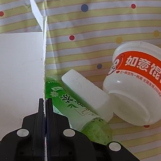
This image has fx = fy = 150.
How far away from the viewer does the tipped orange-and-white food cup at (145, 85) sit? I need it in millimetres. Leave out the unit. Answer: 182
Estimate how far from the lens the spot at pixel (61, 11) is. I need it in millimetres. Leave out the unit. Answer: 243
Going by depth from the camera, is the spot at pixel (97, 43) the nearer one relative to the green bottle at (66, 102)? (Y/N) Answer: N
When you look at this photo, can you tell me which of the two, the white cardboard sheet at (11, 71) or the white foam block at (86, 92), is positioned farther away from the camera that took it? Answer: white foam block
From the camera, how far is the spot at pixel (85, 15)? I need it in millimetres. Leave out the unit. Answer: 255
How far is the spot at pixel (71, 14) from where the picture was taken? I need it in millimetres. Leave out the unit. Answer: 249
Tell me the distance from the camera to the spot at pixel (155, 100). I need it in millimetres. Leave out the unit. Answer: 180
